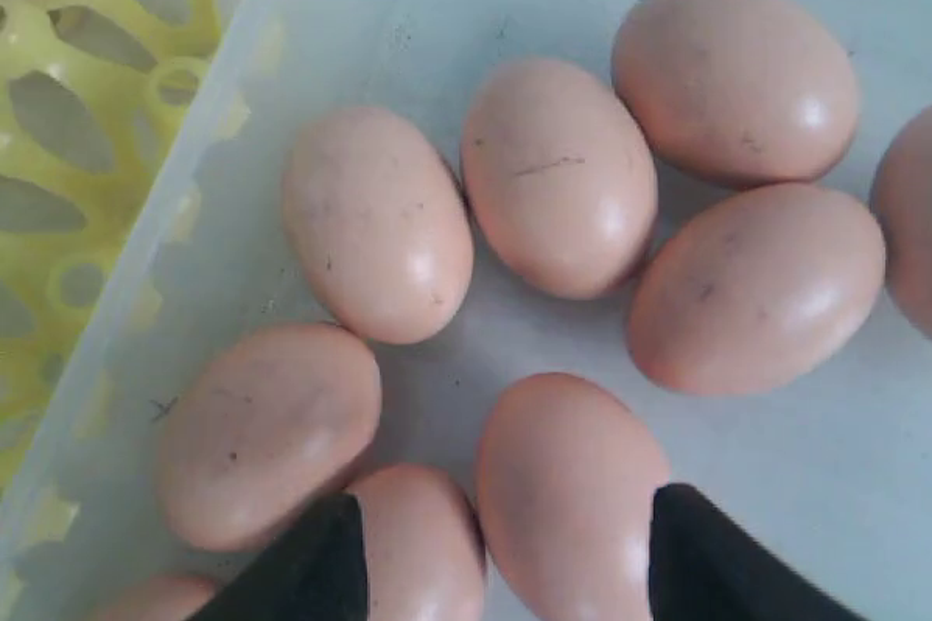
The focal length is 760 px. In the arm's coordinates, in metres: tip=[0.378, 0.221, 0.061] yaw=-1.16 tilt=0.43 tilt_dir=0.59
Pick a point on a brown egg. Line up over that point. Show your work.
Brown egg: pixel (557, 164)
Where the gripper would land: (513, 510)
Gap right in the image ≈ 0.008 m
Gap up in the image ≈ 0.073 m
Image right, in the arm's axes = (cos(yaw), sin(yaw)) = (cos(-1.16), sin(-1.16)) = (0.399, -0.917)
Image up, in the arm's axes = (-sin(yaw), cos(yaw)) = (0.917, 0.399)
Move = gap right × image right + gap up × image up = 0.008 × (0.399, -0.917) + 0.073 × (0.917, 0.399) = (0.070, 0.022) m
Goal = tip + move = (0.378, 0.221) + (0.070, 0.022) = (0.448, 0.243) m
Length of the move = √(0.070² + 0.022²) = 0.073 m
Already lined up (within 0.02 m)? 0.073 ≥ 0.02, so no
